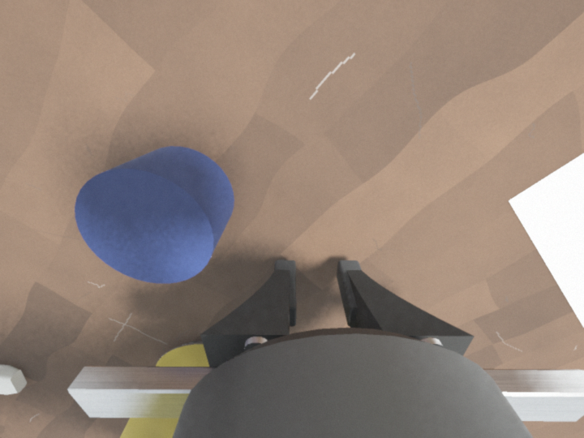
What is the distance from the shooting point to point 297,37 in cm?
6.9

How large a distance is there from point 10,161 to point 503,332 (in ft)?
0.776

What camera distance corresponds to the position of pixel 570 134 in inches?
3.22

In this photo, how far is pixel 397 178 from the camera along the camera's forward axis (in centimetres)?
8.9

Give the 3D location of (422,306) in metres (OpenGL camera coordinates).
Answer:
(0.066, -0.044, -0.121)

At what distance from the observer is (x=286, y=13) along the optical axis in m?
0.067

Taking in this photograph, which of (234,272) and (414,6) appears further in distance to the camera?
(234,272)

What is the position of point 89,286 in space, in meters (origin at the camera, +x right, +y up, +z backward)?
(-0.097, -0.032, -0.114)

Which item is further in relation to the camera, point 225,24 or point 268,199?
point 268,199

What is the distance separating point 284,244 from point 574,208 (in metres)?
0.117

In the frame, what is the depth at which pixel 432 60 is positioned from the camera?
72 millimetres

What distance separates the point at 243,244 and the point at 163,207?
44mm

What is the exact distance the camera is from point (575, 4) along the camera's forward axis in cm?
6.6

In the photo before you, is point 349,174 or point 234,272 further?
point 234,272

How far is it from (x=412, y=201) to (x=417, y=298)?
54mm

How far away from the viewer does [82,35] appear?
0.226 ft

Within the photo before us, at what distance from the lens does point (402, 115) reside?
7.9 centimetres
